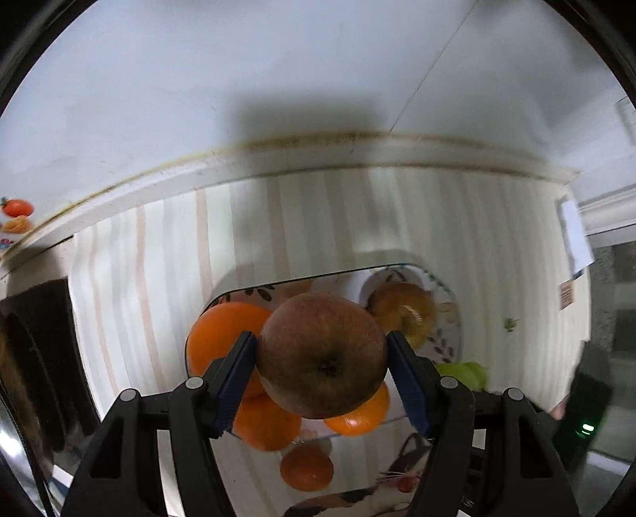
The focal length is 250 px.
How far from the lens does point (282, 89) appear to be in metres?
0.135

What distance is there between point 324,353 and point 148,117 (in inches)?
7.55

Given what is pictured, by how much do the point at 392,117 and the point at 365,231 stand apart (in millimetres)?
119

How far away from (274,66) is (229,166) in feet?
0.370

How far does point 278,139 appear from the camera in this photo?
198 mm

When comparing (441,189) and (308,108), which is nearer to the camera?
(308,108)

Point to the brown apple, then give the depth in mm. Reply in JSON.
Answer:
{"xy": [322, 354], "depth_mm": 86}

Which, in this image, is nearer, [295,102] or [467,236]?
[295,102]

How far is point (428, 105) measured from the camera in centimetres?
16.3

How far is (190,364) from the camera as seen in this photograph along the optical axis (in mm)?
154

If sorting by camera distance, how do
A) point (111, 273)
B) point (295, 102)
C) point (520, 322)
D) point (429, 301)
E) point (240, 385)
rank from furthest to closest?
point (520, 322) → point (111, 273) → point (429, 301) → point (295, 102) → point (240, 385)

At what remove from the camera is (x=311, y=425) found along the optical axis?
20.5 centimetres

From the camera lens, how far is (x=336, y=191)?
24.5 centimetres

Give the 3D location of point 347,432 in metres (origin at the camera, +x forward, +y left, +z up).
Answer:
(0.175, -0.024, -0.140)

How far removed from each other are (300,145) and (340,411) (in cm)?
20.9

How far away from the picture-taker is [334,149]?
0.213 metres

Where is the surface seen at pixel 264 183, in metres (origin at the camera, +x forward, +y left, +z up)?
(0.238, 0.057, 0.091)

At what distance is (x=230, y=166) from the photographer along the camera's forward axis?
204 millimetres
